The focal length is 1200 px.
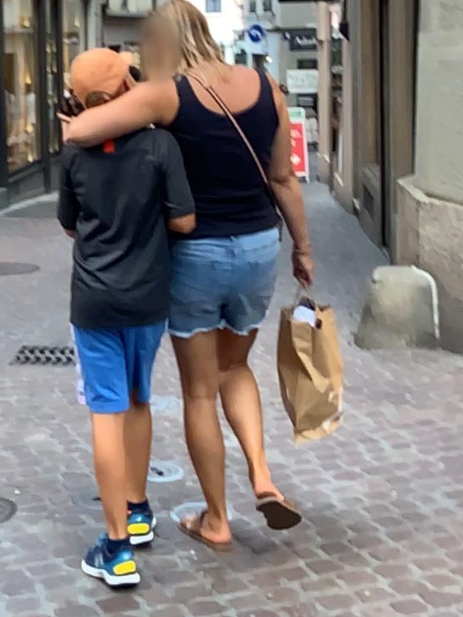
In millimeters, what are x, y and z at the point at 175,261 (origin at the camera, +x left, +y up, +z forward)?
(158, 131, 3412)

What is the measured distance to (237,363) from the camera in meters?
3.66

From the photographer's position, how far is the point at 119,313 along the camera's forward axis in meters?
3.36

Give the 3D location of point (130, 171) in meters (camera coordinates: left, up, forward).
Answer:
(0.28, 0.37, 3.26)

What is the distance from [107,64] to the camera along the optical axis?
3.30 metres

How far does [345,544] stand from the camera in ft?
12.2

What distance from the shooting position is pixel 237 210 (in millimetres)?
3396

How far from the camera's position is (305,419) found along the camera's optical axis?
150 inches

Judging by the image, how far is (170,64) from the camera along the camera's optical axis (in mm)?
3300

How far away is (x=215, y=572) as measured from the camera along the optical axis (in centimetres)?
352

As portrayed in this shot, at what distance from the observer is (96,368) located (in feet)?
11.1
